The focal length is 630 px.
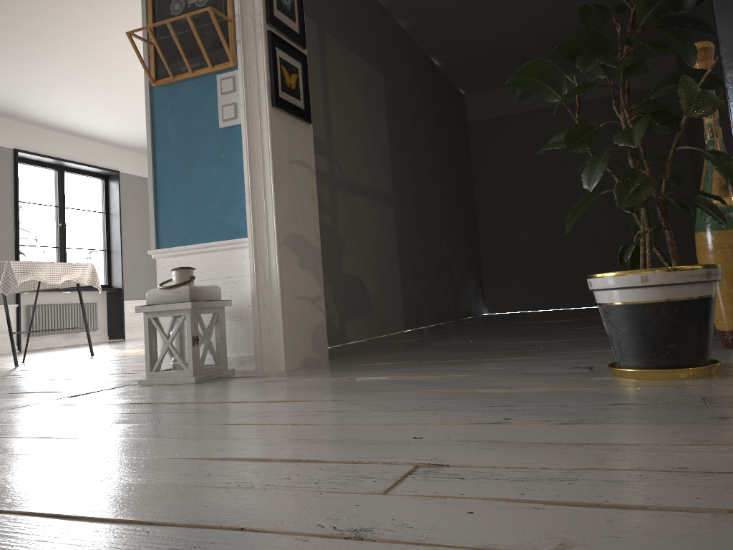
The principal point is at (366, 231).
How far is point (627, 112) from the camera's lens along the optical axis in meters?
1.82

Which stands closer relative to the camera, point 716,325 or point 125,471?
point 125,471

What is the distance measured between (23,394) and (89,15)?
4.12m

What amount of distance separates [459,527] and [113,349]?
20.6ft

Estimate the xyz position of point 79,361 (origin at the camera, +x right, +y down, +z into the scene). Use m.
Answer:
(-2.17, 0.98, 4.79)

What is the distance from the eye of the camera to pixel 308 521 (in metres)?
0.78

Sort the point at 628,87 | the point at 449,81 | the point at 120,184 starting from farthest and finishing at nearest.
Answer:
the point at 120,184, the point at 449,81, the point at 628,87

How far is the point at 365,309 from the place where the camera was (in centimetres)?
469

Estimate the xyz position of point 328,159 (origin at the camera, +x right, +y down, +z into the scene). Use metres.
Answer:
(-0.26, -0.50, 4.41)

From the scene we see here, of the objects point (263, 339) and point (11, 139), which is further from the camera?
point (11, 139)

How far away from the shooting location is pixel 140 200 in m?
10.3

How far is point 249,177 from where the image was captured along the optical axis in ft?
9.25

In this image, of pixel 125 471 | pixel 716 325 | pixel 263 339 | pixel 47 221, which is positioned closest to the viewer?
pixel 125 471

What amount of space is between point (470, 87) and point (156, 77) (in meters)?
5.91

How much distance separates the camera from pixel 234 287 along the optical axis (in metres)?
2.87

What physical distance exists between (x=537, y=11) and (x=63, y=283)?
5.14 metres

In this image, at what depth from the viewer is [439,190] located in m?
6.99

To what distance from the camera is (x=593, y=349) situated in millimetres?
2599

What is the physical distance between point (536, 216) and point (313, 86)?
188 inches

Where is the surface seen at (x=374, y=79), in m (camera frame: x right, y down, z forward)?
(0.07, -1.31, 5.46)

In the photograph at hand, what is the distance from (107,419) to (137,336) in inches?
342

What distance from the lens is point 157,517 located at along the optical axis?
84cm

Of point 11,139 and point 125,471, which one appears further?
point 11,139
